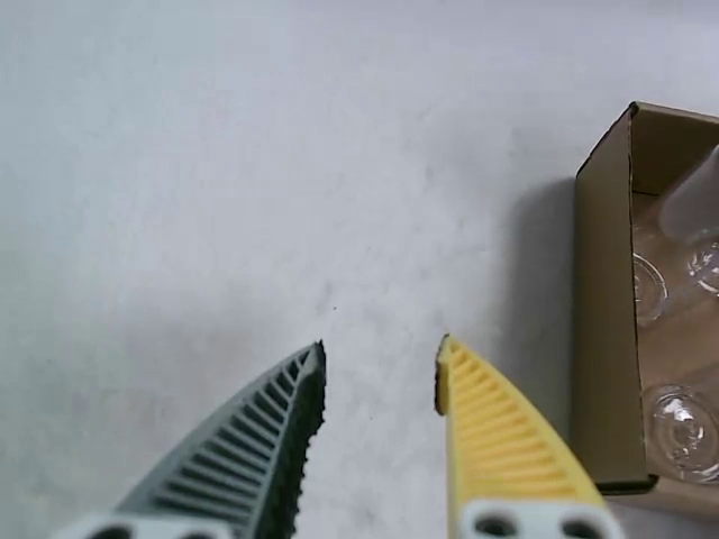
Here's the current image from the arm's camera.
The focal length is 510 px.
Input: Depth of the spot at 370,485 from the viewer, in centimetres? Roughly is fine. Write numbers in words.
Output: Nineteen centimetres
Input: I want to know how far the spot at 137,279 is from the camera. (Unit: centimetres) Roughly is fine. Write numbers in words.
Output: Twenty-two centimetres
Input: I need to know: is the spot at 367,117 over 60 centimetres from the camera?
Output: No
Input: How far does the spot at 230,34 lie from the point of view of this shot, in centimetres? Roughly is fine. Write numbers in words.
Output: Twenty-nine centimetres
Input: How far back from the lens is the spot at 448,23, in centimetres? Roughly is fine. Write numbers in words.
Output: Thirty-one centimetres
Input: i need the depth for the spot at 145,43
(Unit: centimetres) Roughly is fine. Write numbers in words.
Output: Twenty-eight centimetres
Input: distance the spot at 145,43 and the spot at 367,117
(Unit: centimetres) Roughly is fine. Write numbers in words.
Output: Thirteen centimetres
